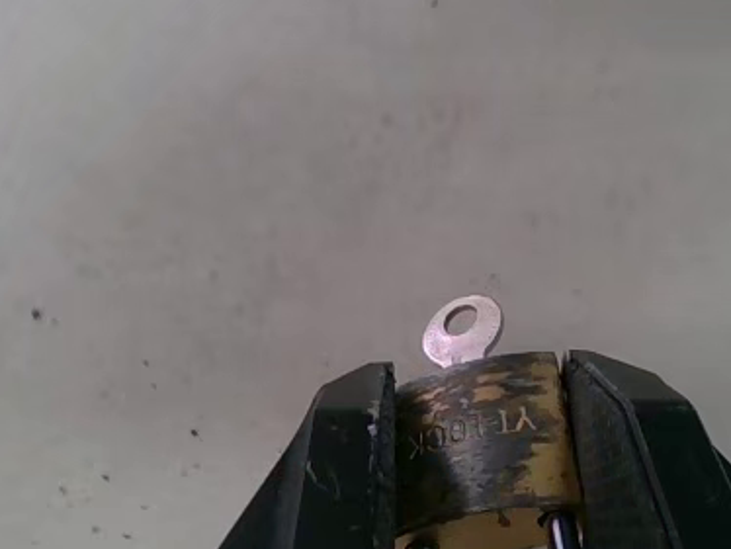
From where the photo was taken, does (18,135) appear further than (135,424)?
Yes

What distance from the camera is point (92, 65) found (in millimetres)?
177

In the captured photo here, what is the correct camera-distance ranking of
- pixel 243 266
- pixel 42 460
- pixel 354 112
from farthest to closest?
pixel 354 112
pixel 243 266
pixel 42 460

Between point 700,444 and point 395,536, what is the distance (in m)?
0.03

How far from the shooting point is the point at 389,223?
0.450ft

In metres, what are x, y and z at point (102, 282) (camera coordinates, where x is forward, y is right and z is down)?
(0.136, -0.045, 0.002)

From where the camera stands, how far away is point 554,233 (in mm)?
131

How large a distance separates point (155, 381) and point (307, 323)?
25 millimetres

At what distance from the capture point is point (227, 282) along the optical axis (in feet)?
0.43

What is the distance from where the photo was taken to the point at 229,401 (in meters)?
0.12

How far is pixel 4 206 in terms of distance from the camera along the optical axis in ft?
0.49

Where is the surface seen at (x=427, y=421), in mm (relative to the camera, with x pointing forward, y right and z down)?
(91, 7, 17)

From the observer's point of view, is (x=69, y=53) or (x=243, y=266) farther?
(x=69, y=53)

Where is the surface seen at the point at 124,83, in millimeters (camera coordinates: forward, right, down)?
(171, -52, -41)

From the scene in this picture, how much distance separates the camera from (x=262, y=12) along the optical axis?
18.3 cm

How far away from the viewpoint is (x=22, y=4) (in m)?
0.20

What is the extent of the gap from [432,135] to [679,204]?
0.156 ft

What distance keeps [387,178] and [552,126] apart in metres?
0.03

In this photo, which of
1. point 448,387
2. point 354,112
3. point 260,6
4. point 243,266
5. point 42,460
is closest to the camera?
point 448,387

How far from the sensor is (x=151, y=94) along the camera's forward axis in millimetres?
167

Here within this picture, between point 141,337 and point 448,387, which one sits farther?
point 141,337

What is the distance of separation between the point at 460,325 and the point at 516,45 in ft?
0.27
